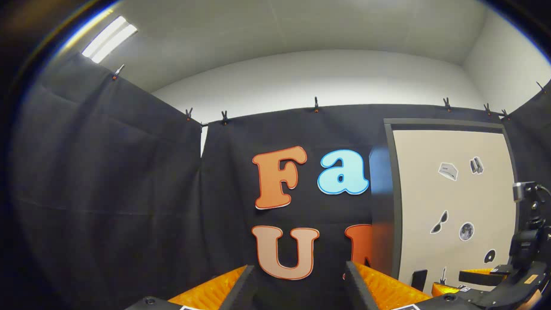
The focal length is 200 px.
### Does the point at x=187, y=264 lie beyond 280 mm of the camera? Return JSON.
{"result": true}

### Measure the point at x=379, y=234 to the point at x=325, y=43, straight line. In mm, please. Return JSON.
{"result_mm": 1927}

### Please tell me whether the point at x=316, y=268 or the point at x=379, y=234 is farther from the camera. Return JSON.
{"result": "point at x=316, y=268"}

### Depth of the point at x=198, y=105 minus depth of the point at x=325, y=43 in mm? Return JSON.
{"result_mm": 259}

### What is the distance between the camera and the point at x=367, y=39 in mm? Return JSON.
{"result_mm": 1403}

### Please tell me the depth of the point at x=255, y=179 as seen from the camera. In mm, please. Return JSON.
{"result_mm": 911}

